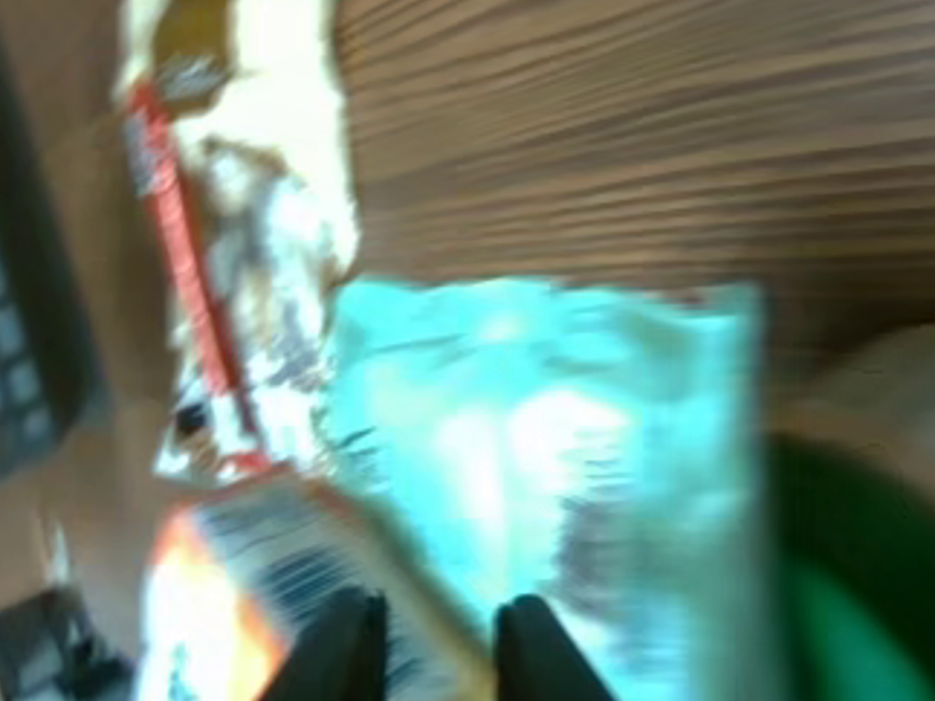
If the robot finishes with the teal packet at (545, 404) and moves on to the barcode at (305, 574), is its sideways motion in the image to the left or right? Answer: left
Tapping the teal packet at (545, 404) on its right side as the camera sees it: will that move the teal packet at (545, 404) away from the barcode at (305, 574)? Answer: no
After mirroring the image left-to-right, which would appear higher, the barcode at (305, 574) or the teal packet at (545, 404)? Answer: the teal packet
